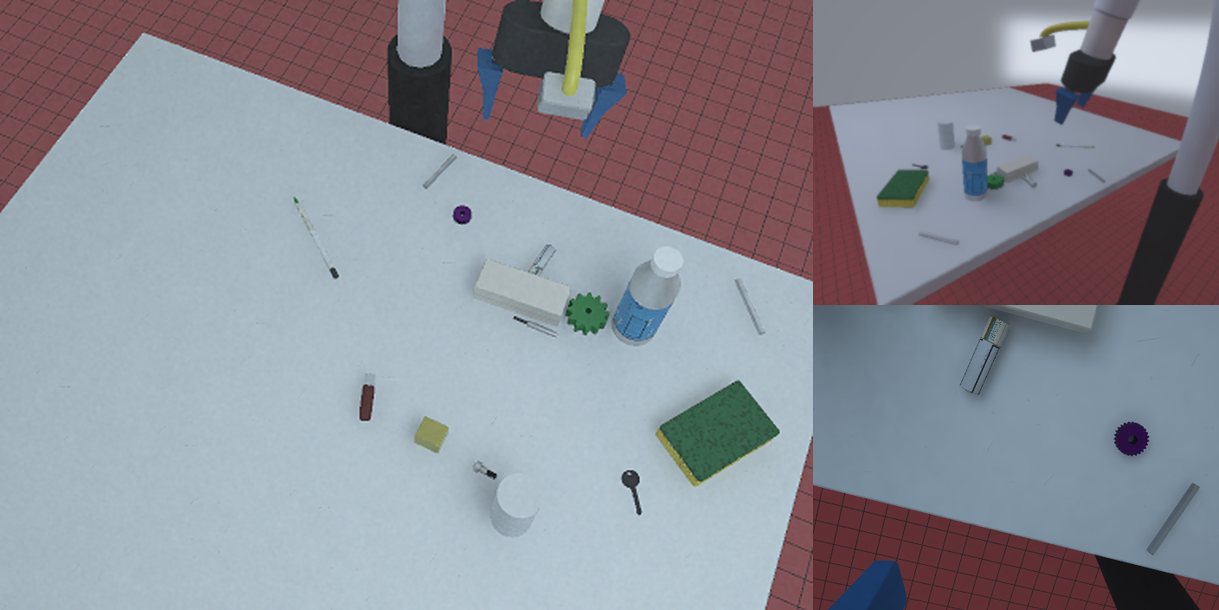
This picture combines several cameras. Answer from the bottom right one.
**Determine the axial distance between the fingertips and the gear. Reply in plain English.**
177 millimeters.

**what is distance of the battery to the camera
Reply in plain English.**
Roughly 276 millimeters.

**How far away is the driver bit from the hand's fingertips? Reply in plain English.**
It's 212 millimeters.

